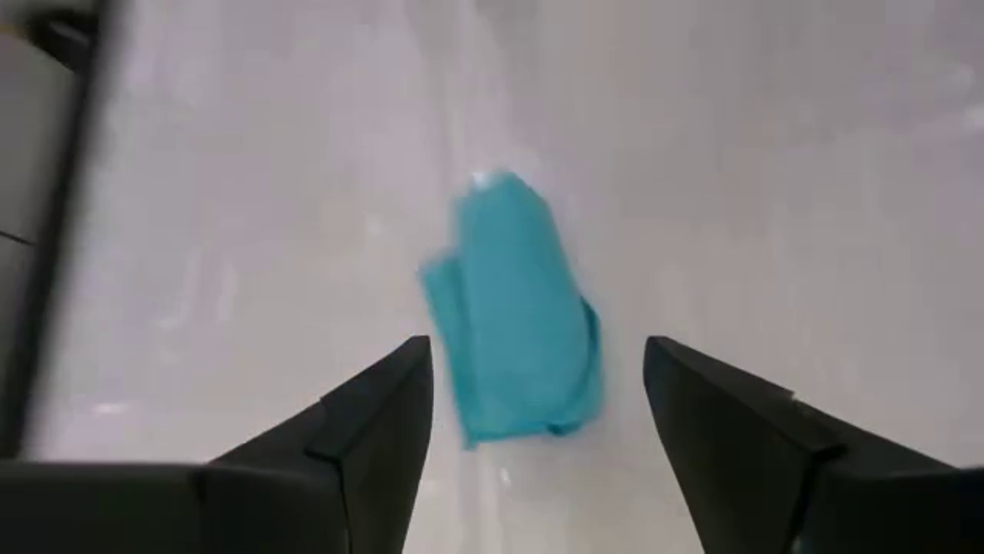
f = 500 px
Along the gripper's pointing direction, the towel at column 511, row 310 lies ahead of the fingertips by 7 inches.
